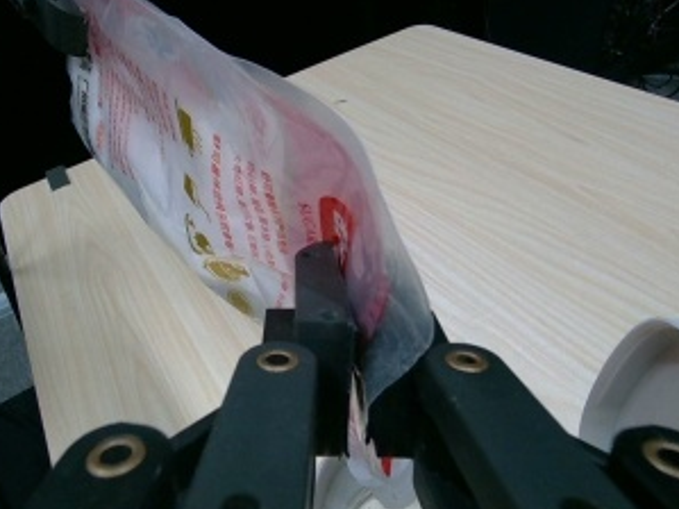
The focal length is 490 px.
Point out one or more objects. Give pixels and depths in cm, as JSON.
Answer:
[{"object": "pouch", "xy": [219, 173], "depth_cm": 14.4}]

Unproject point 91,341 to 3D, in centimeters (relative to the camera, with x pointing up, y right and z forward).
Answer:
(-6.4, -18.0, 34.5)

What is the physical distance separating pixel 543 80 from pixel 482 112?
92mm

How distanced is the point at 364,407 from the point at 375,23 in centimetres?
158.5

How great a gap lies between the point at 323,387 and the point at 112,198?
45.9 cm

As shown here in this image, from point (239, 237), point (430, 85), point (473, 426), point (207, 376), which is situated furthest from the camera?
point (430, 85)

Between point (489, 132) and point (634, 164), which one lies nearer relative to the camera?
point (634, 164)

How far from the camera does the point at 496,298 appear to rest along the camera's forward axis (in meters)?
0.34

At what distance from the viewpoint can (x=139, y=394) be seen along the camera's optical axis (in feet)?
1.02

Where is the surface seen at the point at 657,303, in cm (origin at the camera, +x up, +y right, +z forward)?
(-3.1, 19.9, 32.4)

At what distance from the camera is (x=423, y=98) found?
54.4cm

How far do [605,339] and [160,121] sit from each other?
0.28 m

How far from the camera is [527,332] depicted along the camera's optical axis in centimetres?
31.7

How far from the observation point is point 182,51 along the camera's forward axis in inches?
5.33

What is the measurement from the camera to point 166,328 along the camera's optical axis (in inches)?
13.67

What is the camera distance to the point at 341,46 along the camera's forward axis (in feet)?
4.79

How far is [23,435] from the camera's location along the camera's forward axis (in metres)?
0.38

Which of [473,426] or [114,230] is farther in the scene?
[114,230]
